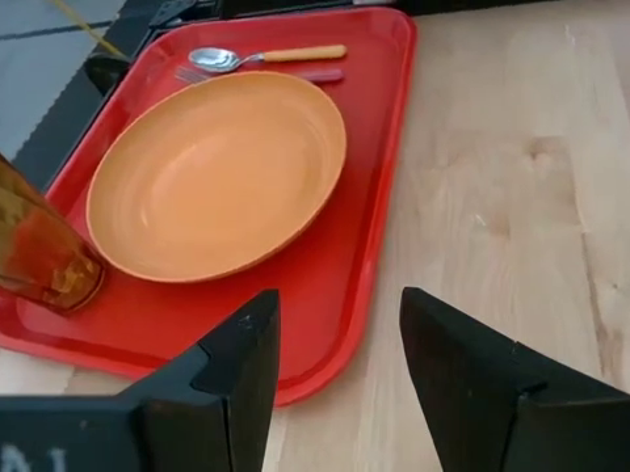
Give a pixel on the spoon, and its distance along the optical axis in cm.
column 267, row 58, 51.7 centimetres
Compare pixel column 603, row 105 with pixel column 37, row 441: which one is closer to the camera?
pixel column 37, row 441
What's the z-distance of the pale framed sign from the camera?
I can't see the pale framed sign here.
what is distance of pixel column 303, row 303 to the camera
approximately 32.6 centimetres
